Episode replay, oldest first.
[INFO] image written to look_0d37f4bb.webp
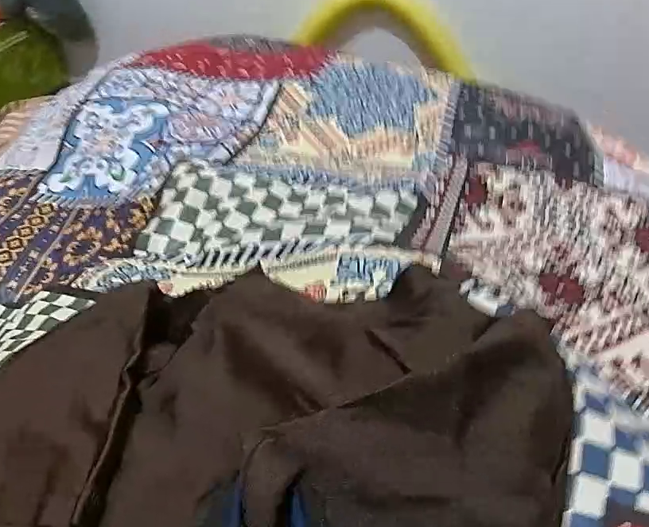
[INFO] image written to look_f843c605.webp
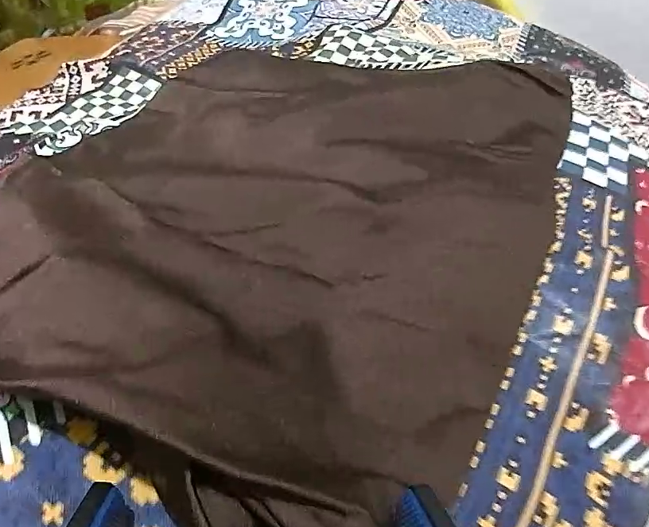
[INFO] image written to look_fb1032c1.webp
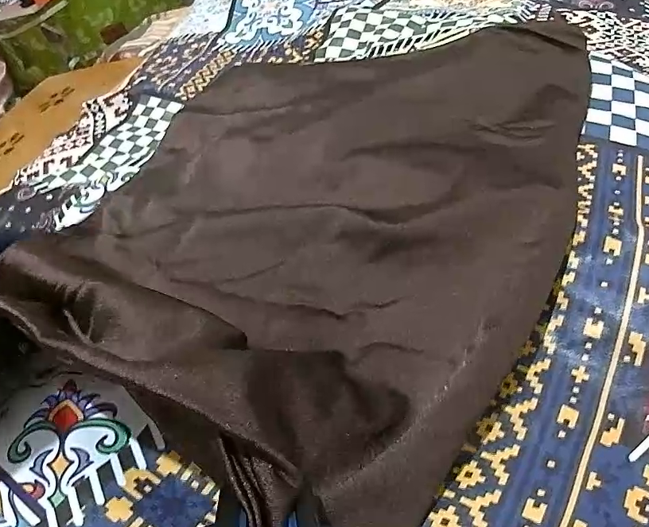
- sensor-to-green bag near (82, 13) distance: 124 cm
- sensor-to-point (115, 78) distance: 73 cm
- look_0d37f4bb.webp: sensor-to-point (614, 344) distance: 27 cm
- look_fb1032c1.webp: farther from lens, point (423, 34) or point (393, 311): point (423, 34)
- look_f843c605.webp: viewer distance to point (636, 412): 16 cm
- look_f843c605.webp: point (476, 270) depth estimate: 18 cm
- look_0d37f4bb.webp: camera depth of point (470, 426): 15 cm
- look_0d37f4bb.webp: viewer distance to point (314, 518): 9 cm
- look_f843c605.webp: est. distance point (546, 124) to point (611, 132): 7 cm
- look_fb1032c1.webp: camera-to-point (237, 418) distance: 12 cm
